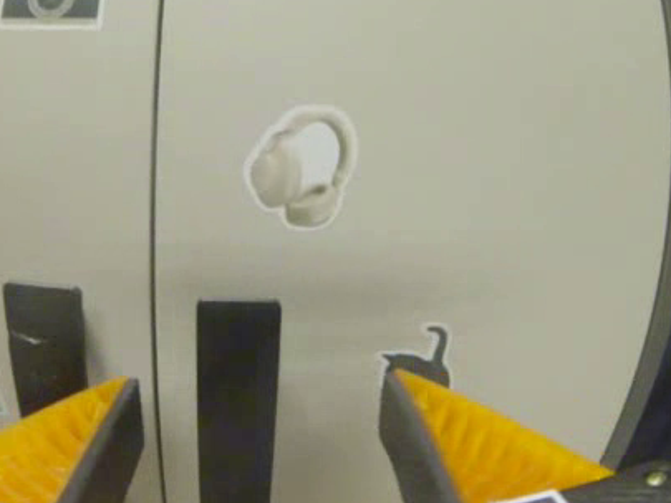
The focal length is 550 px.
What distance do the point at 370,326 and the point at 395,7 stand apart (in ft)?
0.46

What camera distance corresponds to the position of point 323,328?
199 mm

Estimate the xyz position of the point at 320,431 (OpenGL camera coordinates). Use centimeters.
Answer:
(-0.4, -8.4, -20.8)

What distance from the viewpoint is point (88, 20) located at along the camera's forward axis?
6.39 inches

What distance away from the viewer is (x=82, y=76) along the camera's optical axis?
16.6 centimetres

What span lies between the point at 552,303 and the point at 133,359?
171 millimetres

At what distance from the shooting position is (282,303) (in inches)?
7.66

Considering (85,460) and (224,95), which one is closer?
(85,460)

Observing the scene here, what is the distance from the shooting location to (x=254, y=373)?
7.77 inches

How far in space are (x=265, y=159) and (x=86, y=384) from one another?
0.396 feet

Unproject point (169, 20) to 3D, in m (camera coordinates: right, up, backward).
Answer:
(-0.059, 0.094, -0.168)

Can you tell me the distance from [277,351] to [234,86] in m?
0.11

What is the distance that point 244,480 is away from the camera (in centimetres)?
20.6

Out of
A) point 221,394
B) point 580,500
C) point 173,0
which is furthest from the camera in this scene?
point 221,394

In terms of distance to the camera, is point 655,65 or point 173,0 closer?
point 173,0

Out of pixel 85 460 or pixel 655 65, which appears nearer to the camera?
pixel 85 460

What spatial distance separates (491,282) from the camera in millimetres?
209

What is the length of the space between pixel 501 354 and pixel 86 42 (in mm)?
216

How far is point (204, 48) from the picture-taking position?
6.80 inches

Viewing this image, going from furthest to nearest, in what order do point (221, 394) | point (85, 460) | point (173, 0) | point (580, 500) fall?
1. point (221, 394)
2. point (173, 0)
3. point (85, 460)
4. point (580, 500)

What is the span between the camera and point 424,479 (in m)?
0.11

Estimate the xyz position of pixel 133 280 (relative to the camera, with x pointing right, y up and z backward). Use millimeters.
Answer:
(-72, -14, -183)
